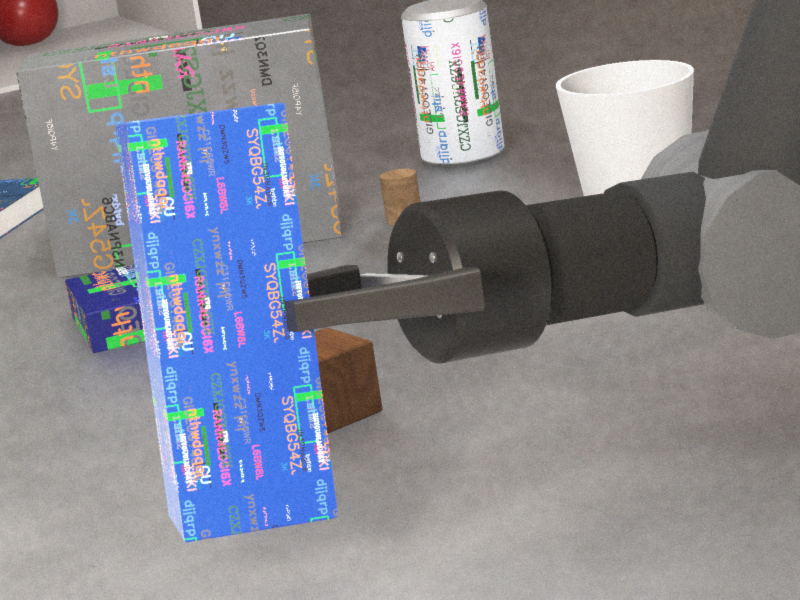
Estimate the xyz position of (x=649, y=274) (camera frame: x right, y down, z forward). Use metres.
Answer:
(0.119, -0.012, 1.014)

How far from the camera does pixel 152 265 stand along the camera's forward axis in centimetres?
90.3

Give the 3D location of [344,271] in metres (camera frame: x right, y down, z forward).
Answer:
(-0.027, -0.014, 1.032)

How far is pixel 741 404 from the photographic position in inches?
43.67

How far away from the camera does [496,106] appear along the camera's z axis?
1.643 meters

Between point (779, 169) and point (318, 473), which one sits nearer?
point (318, 473)

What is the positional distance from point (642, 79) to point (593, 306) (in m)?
0.454

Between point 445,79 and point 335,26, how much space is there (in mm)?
664

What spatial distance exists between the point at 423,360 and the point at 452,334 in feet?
0.892

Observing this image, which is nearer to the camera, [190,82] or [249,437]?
[249,437]

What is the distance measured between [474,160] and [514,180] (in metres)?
0.063

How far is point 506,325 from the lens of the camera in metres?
0.976

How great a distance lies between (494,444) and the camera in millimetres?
1105

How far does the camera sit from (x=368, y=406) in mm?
1165

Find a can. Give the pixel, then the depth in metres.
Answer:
[453,82], 1.616 metres

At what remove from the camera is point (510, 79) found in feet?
6.247

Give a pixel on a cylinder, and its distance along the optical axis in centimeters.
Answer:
(398, 192), 150.6 centimeters

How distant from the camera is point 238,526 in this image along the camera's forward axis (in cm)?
91.8

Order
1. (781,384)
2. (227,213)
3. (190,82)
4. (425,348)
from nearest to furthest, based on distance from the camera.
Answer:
1. (227,213)
2. (425,348)
3. (781,384)
4. (190,82)
